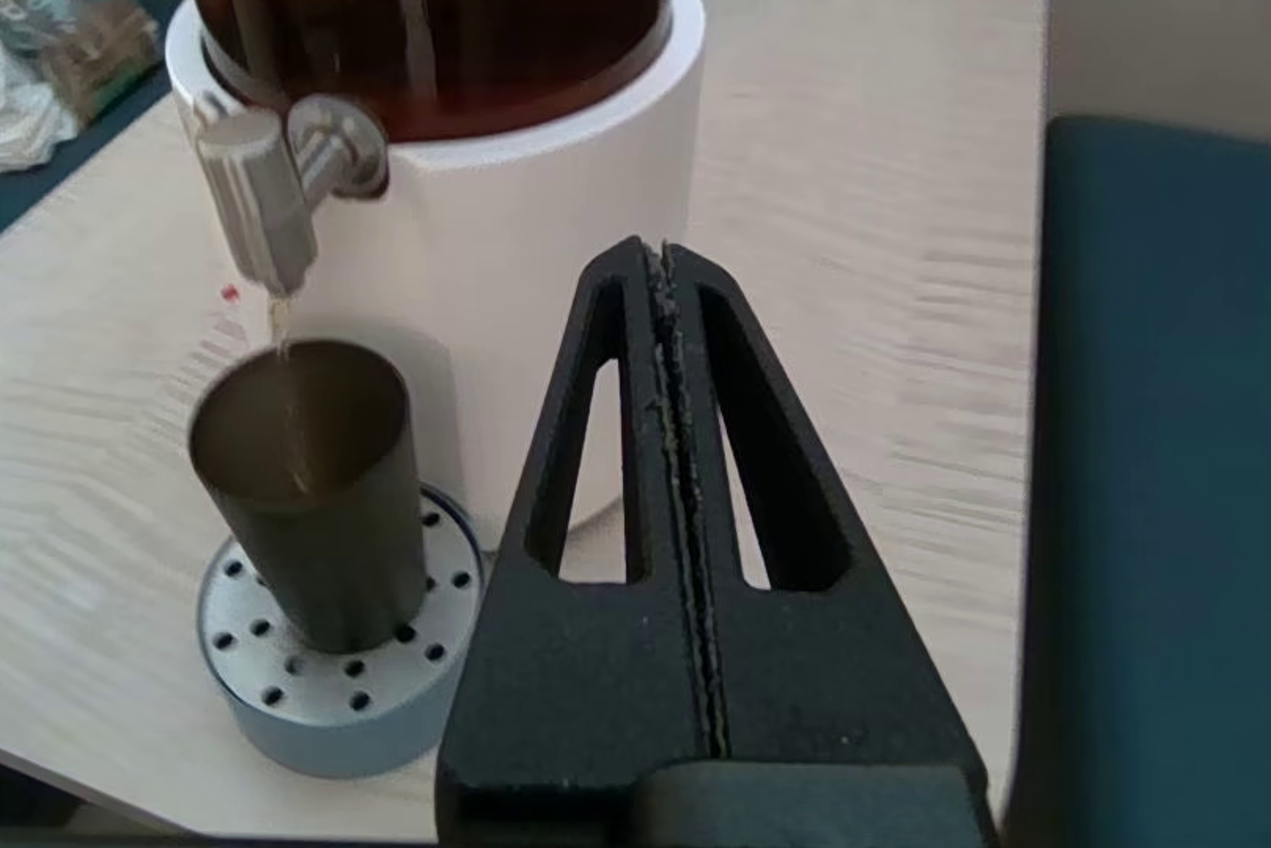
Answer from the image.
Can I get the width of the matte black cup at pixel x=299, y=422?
roughly 6.8 centimeters
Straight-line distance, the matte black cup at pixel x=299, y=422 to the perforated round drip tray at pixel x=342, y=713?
About 11.4 centimeters.
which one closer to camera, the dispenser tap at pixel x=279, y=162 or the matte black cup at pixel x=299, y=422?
The closer one is the dispenser tap.
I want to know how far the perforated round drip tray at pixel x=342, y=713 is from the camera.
Estimated at 39.2 centimeters.
